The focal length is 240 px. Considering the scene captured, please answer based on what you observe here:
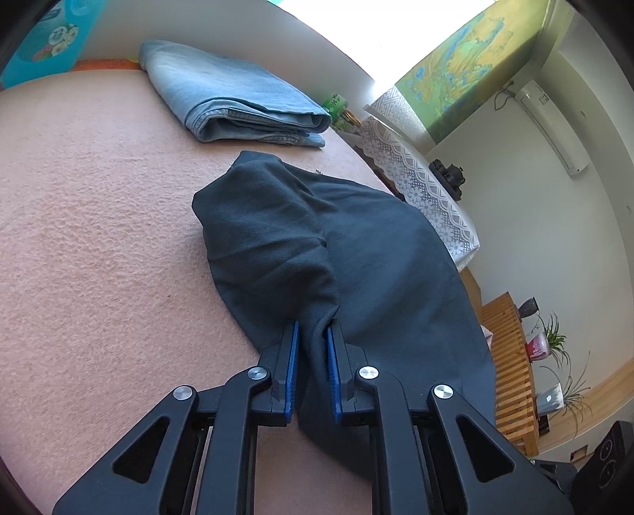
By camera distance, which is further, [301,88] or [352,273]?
[301,88]

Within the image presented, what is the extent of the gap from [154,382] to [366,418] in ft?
0.281

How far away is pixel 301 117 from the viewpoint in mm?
282

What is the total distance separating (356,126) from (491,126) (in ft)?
5.689

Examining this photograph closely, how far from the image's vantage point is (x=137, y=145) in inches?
5.37

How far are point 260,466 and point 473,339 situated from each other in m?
0.224

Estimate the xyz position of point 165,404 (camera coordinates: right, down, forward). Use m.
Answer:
(-0.046, 0.044, 0.056)

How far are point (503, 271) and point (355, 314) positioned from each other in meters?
2.304

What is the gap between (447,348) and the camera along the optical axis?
6.81 inches

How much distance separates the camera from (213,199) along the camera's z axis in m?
0.121

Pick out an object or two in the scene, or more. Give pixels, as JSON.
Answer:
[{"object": "pink blanket", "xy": [99, 246]}]

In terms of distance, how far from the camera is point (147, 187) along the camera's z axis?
0.416 feet

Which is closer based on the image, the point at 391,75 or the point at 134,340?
the point at 134,340

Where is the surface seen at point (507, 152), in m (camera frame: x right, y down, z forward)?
(1.634, -0.922, 1.395)

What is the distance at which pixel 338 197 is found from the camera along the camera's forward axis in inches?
8.38

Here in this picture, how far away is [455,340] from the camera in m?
0.185

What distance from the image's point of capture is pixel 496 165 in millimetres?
1493

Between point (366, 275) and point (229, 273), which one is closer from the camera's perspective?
point (229, 273)
